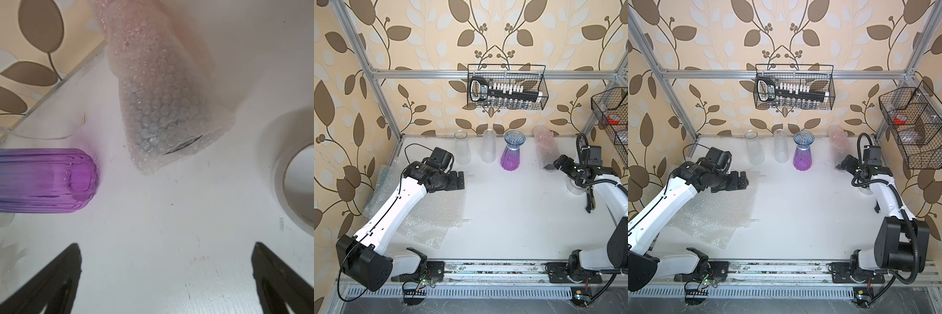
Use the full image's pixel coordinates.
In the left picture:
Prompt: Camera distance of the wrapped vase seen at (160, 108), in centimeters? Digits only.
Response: 16.7

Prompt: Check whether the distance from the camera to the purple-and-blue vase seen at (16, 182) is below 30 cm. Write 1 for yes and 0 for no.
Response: 1

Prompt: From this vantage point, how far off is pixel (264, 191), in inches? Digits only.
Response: 8.1

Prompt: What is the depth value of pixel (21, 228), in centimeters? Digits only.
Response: 40.5

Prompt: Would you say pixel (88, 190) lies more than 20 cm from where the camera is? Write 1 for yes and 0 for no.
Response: 1

